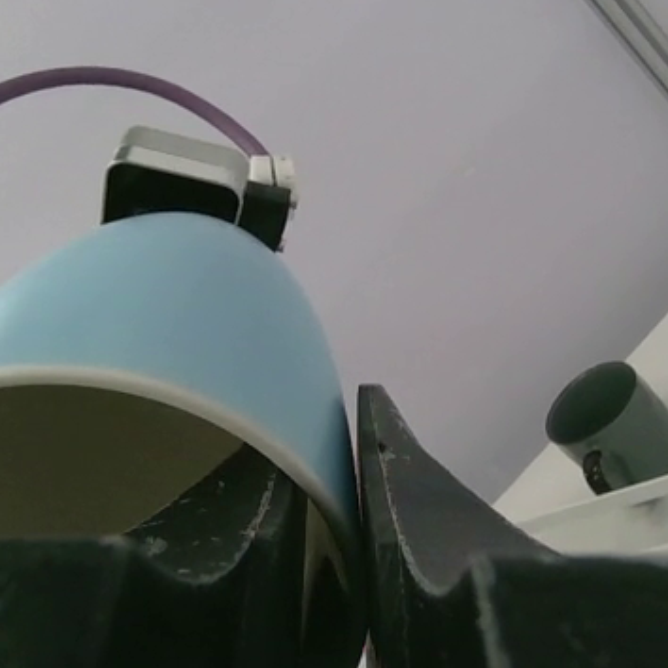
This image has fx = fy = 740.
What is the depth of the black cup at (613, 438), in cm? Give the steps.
Real size ~ 8.2 cm
Opposite edges: (582, 465), (660, 399)
Size in the image = sqrt((660 - 582)**2 + (465 - 399)**2) = 102 px
Depth = focal length * real size / size in the image = 740 * 8.2 / 102 = 59.5 cm
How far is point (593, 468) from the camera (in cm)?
57.8
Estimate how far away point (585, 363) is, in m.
0.846
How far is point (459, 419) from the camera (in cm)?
82.4
